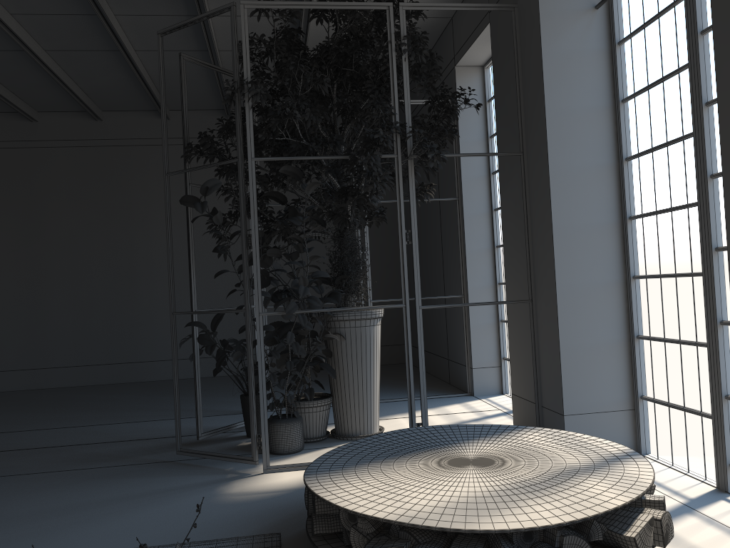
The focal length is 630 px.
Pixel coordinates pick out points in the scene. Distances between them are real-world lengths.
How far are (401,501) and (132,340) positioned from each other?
8.29 m

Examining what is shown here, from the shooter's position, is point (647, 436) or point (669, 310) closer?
point (669, 310)

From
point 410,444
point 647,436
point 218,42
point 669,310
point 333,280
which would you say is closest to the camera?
point 410,444

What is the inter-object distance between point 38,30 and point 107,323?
15.1 feet

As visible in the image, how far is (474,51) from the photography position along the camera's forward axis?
6816 millimetres

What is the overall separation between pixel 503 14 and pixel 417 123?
1.10 m

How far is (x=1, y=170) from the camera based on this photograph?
982cm

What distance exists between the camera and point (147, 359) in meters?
10.0

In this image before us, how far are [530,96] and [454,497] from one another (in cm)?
317

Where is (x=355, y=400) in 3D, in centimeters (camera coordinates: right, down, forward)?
(-8, 108, 537)

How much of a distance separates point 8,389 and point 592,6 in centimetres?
955

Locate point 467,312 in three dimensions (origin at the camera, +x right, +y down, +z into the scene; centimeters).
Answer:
(117, 44, 724)

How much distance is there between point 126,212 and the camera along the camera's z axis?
10.1 metres

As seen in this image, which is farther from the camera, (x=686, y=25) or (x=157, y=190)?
(x=157, y=190)

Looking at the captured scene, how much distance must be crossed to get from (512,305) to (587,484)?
2.65 meters

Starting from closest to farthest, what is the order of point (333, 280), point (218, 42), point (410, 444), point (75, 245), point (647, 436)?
1. point (410, 444)
2. point (647, 436)
3. point (333, 280)
4. point (218, 42)
5. point (75, 245)

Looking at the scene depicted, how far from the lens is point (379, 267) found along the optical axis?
10.6 m

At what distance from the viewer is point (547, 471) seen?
2965mm

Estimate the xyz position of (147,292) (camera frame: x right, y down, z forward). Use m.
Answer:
(-3.47, 0.29, 10.07)

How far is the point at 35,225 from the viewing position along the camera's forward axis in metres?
9.86

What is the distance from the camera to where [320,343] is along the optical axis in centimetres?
507

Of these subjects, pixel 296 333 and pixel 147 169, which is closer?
pixel 296 333

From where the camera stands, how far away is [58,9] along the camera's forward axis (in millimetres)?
6535
